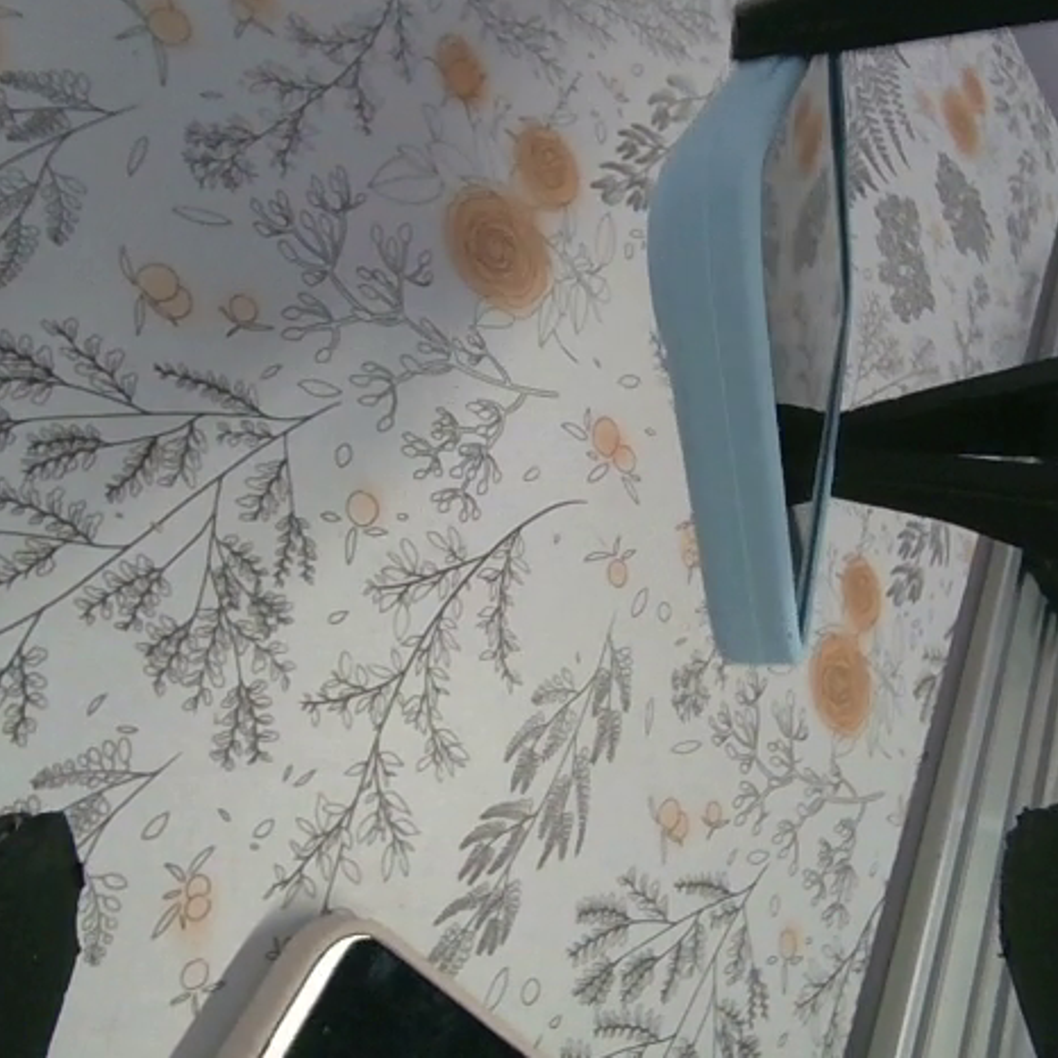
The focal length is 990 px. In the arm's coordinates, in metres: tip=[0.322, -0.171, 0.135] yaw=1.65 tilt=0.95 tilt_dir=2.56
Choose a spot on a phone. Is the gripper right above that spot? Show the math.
Phone: at (355, 1000)
Going straight down, the gripper lands at: (106, 822)
Gap right in the picture ≈ 0.052 m
Gap up in the picture ≈ -0.037 m
Picture right, in the arm's axes = (cos(yaw), sin(yaw)) = (cos(1.65), sin(1.65)) = (-0.079, 0.997)
Picture up, in the arm's axes = (-sin(yaw), cos(yaw)) = (-0.997, -0.079)
Move = gap right · picture right + gap up · picture up = 0.052 · (-0.079, 0.997) + (-0.037) · (-0.997, -0.079) = (0.033, 0.055) m
Target = tip + move = (0.322, -0.171) + (0.033, 0.055) = (0.355, -0.116) m
Distance to move = √(0.033² + 0.055²) = 0.064 m
Lined up (within 0.02 m)? 0.064 ≥ 0.02, so no
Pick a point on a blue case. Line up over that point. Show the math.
Blue case: at (736, 178)
Going straight down, the gripper lands at: (106, 822)
Gap right in the picture ≈ 0.012 m
Gap up in the picture ≈ 0.070 m
Picture right, in the arm's axes = (cos(yaw), sin(yaw)) = (cos(1.65), sin(1.65)) = (-0.079, 0.997)
Picture up, in the arm's axes = (-sin(yaw), cos(yaw)) = (-0.997, -0.079)
Move = gap right · picture right + gap up · picture up = 0.012 · (-0.079, 0.997) + 0.070 · (-0.997, -0.079) = (-0.071, 0.006) m
Target = tip + move = (0.322, -0.171) + (-0.071, 0.006) = (0.251, -0.165) m
Distance to move = √((-0.071)² + 0.006²) = 0.071 m
Lined up before moving (within 0.02 m)? 0.071 ≥ 0.02, so no
